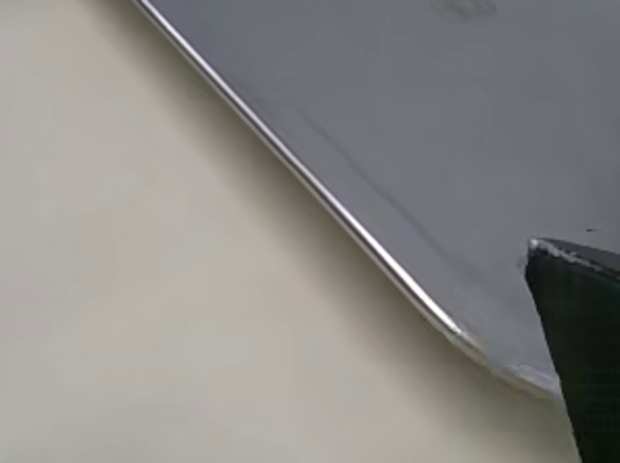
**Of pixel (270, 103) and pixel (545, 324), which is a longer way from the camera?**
pixel (270, 103)

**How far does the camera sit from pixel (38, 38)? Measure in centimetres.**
26.4

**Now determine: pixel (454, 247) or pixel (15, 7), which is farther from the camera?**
pixel (15, 7)

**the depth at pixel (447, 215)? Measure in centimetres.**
20.3

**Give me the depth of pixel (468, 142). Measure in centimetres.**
22.4

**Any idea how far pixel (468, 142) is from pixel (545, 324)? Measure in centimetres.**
12.5

